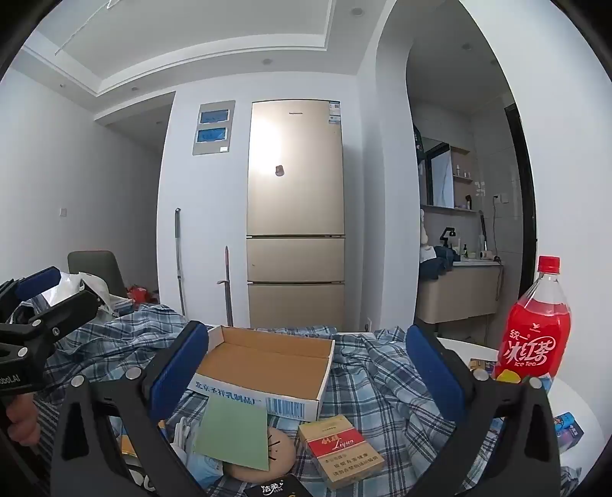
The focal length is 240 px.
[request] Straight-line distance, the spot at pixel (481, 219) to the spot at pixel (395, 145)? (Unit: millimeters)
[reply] 1234
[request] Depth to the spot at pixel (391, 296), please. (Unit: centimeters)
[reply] 135.6
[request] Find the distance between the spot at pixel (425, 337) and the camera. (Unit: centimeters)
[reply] 8.2
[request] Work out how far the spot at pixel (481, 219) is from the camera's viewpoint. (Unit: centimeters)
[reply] 174.2
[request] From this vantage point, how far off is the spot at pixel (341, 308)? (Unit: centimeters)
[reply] 126.5
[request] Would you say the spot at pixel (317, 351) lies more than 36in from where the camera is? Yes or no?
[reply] no
